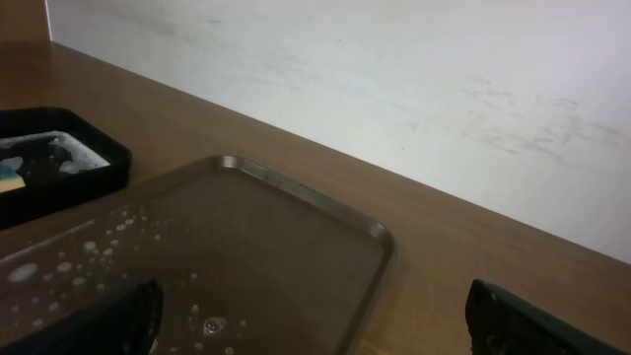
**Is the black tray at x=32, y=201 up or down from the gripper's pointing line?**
down

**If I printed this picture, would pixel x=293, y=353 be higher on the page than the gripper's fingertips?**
no

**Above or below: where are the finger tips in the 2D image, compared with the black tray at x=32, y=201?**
below

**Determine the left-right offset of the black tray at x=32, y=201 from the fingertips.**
27.6 centimeters to the left

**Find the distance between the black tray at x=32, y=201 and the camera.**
31.0 centimeters

